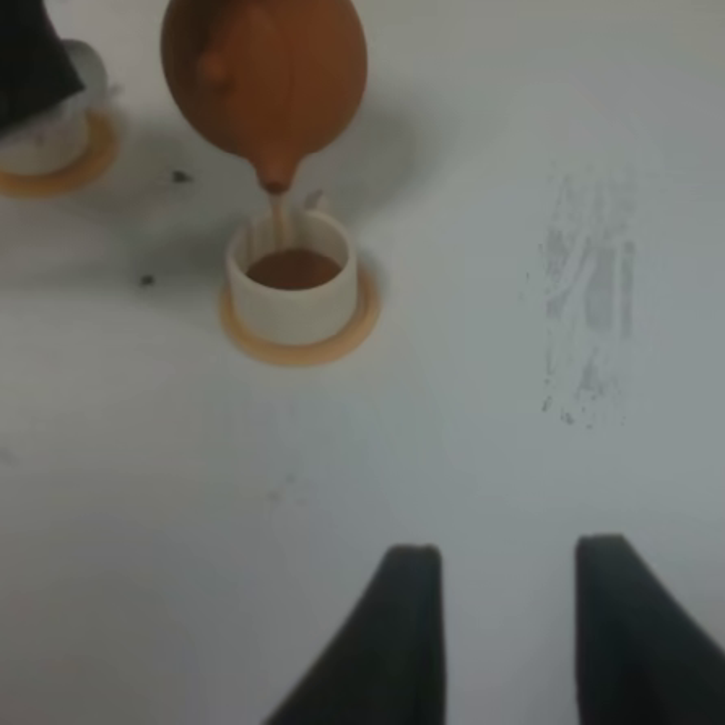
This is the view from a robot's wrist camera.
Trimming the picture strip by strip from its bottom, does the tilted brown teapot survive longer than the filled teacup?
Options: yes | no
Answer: yes
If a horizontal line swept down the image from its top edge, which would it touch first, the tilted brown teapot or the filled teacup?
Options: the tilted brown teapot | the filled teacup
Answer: the tilted brown teapot
